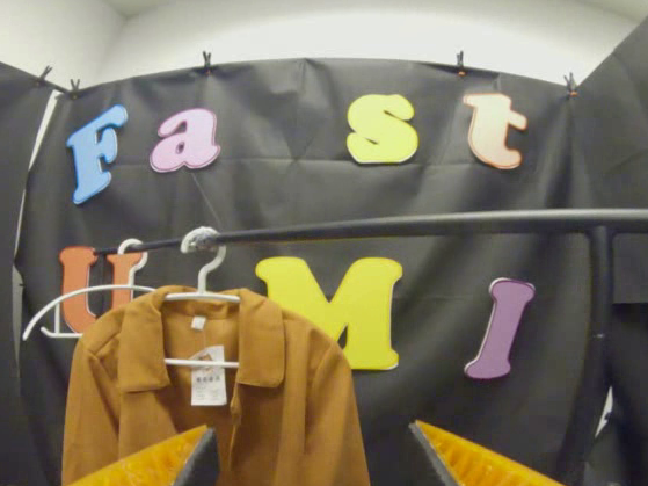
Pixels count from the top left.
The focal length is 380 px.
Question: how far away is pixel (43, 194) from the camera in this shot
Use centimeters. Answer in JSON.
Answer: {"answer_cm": 97.4}

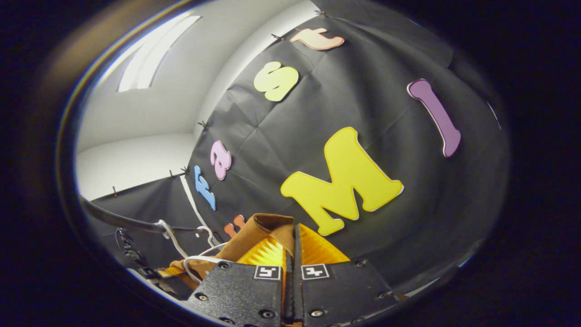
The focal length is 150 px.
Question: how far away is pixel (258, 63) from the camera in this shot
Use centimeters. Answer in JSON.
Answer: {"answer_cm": 59.2}

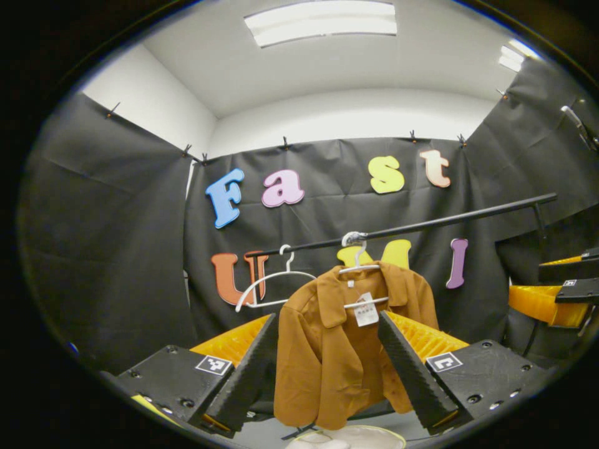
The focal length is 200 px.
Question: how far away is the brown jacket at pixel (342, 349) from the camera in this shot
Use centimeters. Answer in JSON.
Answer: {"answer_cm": 32.7}

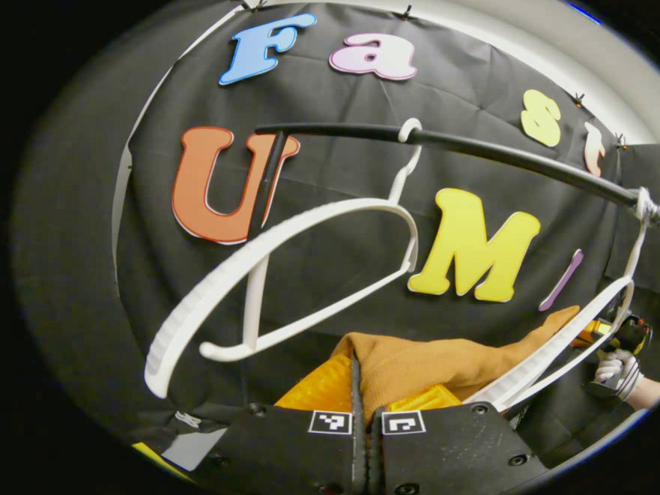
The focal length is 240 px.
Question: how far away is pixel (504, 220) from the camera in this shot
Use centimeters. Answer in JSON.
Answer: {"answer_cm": 47.2}

